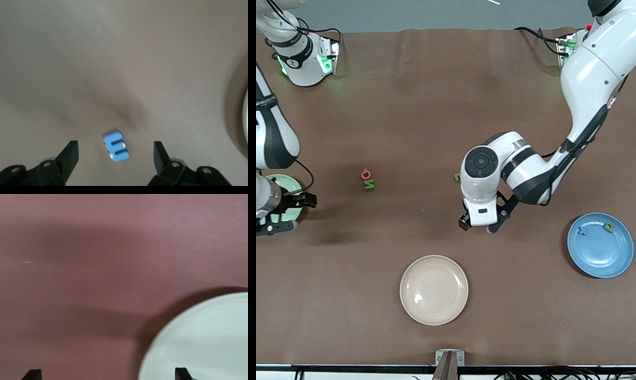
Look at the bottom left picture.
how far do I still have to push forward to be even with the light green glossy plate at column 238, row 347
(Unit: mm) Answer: 68
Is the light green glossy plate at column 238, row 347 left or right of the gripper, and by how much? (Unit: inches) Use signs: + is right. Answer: +5.2
